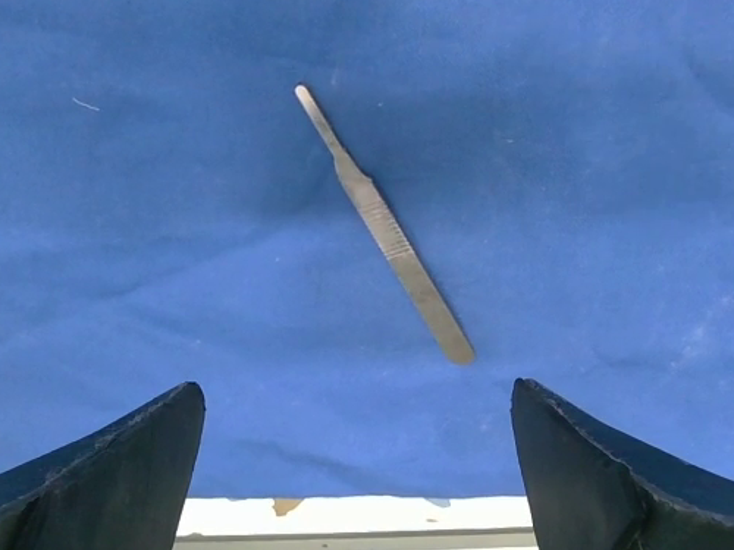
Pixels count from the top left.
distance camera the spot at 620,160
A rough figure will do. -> 0.18 metres
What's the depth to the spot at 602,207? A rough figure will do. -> 0.19 metres
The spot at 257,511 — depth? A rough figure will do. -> 0.30 metres
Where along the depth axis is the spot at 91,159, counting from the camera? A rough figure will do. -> 0.19 metres
